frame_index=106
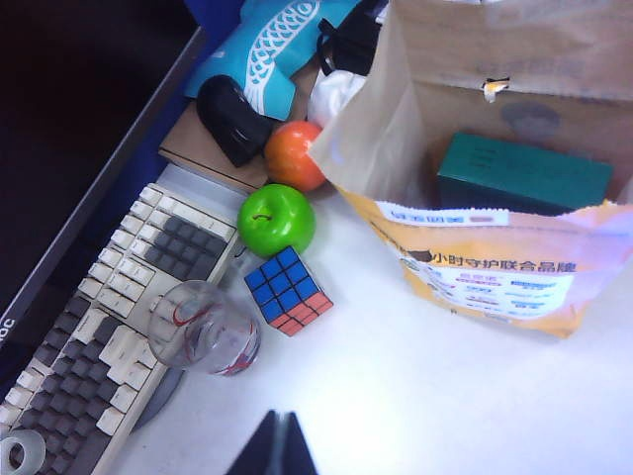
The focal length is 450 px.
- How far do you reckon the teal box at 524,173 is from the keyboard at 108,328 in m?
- 0.424 m.
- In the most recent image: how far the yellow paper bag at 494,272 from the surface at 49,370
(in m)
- 0.454 m.
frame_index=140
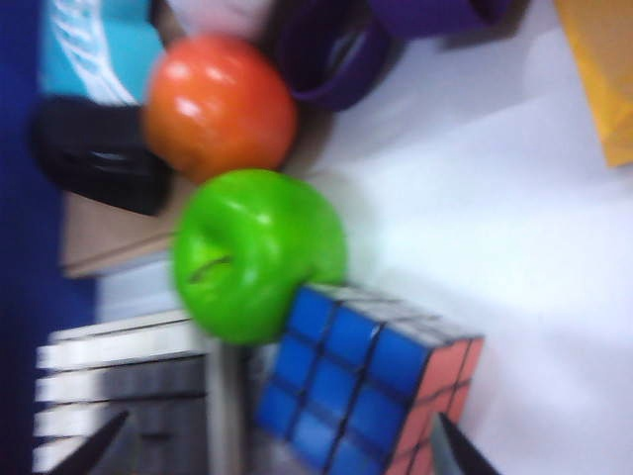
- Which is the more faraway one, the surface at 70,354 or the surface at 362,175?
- The surface at 70,354.
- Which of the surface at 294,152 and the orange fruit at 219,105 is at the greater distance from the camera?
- The surface at 294,152.
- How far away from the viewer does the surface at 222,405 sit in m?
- 0.222 m.
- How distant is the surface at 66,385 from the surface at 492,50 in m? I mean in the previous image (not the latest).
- 0.483 m.
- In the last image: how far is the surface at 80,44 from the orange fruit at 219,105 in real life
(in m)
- 0.151 m.
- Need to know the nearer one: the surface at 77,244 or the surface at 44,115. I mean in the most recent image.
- The surface at 44,115.
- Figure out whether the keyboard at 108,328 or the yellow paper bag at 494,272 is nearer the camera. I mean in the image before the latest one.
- The yellow paper bag.
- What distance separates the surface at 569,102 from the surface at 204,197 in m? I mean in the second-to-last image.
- 0.427 m.
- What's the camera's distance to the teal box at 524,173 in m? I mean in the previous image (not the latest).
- 0.307 m.
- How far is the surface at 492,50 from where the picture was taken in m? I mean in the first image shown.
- 0.250 m.
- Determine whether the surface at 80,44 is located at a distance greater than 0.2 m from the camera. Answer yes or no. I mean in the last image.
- Yes.
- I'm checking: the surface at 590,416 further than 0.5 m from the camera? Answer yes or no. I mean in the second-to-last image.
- No.
